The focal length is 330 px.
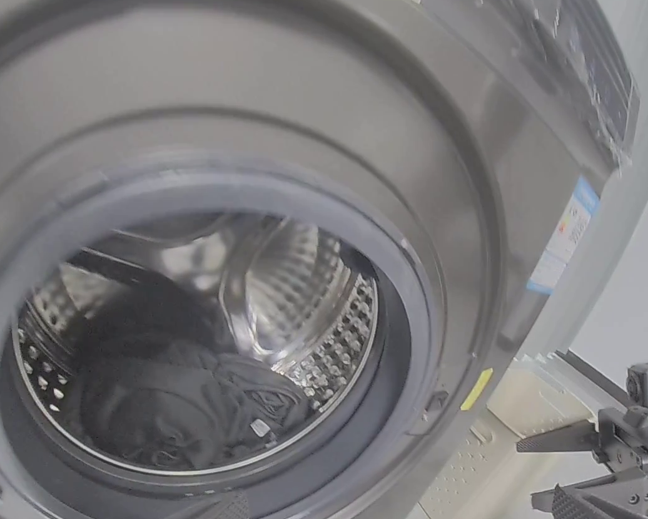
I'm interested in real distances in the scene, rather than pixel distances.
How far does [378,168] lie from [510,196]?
0.341 ft

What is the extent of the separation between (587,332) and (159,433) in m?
2.605

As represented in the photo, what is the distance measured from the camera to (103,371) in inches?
12.73

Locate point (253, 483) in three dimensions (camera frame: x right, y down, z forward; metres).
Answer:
(-0.085, 0.230, 0.295)

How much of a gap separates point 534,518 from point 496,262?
2.964 ft

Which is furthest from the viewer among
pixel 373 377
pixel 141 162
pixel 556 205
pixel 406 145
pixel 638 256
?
pixel 638 256

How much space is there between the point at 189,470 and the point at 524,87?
431 millimetres

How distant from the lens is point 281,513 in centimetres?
26.2

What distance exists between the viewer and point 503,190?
0.647ft

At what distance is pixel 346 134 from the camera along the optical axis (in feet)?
0.504

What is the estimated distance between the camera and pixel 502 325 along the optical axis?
0.268 metres

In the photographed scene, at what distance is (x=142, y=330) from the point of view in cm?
40.4

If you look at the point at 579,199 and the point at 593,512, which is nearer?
the point at 593,512

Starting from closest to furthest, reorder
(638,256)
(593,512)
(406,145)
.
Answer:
(593,512) → (406,145) → (638,256)

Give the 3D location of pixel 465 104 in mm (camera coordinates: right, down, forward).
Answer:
(71, -86, 160)

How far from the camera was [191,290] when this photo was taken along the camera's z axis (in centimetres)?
44.4

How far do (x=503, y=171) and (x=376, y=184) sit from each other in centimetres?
9.0

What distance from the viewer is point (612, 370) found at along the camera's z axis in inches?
64.49

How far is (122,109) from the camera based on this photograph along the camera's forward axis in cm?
11.6

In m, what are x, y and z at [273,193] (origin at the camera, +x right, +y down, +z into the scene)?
(-0.023, -0.029, 0.148)

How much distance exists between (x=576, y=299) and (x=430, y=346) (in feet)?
6.416

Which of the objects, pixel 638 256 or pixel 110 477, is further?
pixel 638 256
